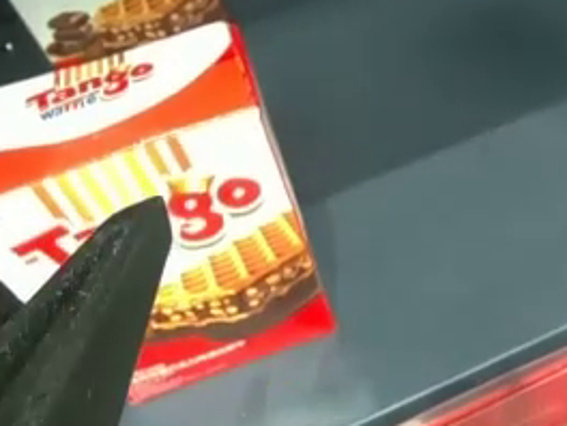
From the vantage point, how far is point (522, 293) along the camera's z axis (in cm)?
31.4

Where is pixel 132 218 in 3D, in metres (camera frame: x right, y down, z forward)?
(-0.024, 0.001, 0.121)

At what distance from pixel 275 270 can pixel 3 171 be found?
10.2cm

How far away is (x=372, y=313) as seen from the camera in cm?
32.5

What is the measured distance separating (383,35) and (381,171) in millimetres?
110

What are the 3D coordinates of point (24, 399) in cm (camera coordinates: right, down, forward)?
(-3.1, 2.3, 8.9)

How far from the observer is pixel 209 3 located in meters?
0.411

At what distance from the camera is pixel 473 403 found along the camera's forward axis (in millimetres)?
292

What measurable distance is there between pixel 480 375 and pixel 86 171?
179 mm

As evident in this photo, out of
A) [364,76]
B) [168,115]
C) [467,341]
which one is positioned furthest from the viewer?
[364,76]

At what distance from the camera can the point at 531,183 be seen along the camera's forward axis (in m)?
0.353

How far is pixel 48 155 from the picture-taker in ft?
0.726

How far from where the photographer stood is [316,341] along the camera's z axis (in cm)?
32.2

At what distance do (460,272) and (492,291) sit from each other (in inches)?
0.72

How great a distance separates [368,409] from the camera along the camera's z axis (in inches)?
11.63

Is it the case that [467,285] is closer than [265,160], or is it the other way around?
[265,160]

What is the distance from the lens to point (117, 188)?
22.8 centimetres

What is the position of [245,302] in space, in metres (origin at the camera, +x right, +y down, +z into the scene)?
(-0.014, 0.036, 0.287)

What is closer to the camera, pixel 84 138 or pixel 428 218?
pixel 84 138

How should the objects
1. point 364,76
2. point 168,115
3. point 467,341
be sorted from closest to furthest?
point 168,115
point 467,341
point 364,76

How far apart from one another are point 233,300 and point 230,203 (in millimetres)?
52

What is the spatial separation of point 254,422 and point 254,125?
0.140 meters

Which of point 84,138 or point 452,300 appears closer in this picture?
point 84,138
